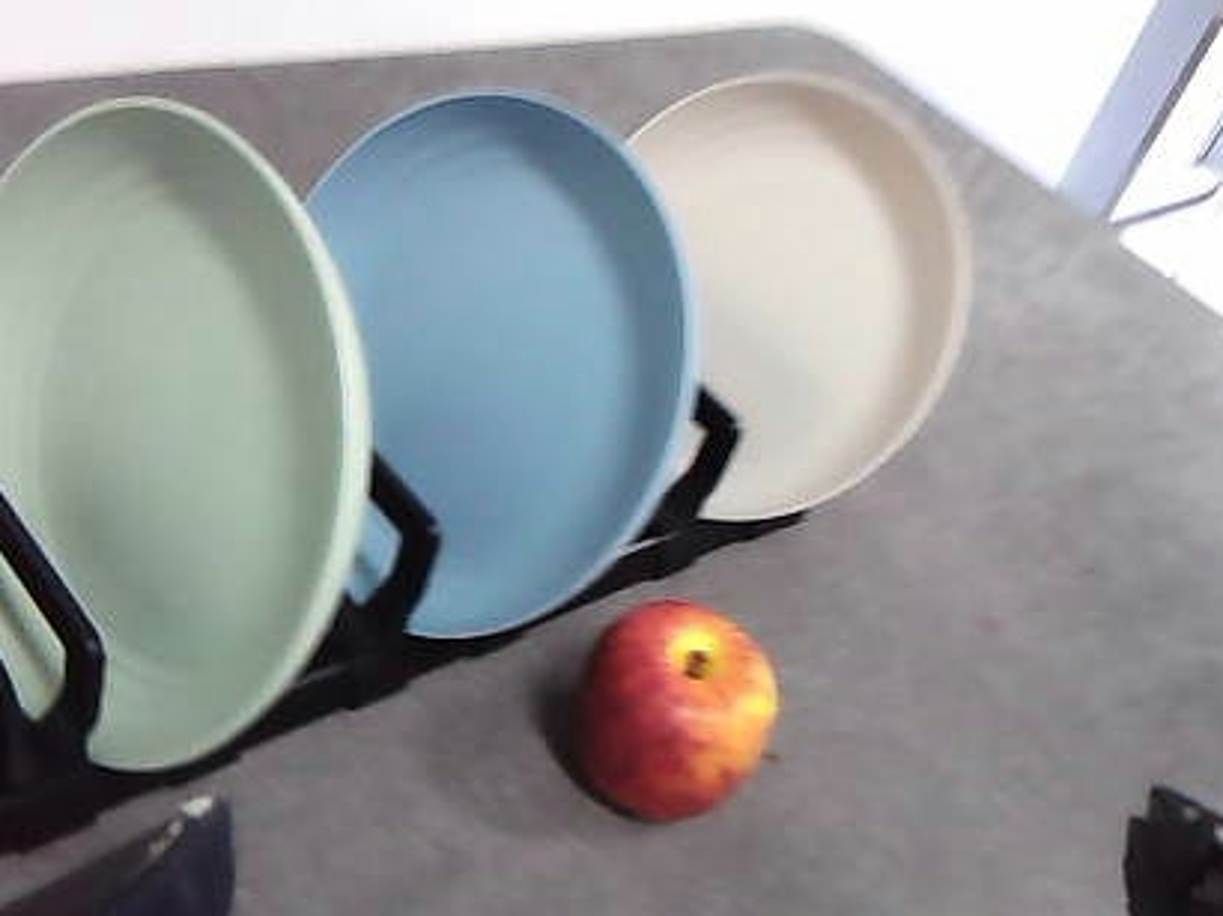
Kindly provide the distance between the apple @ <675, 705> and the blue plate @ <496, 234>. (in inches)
7.6in
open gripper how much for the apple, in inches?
2.7in
